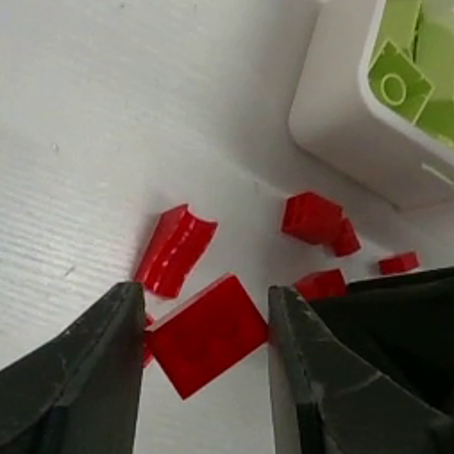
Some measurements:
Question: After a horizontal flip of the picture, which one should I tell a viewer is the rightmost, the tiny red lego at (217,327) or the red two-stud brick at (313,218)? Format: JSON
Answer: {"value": "the tiny red lego"}

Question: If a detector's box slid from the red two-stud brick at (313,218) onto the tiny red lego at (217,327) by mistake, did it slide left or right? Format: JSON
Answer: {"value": "left"}

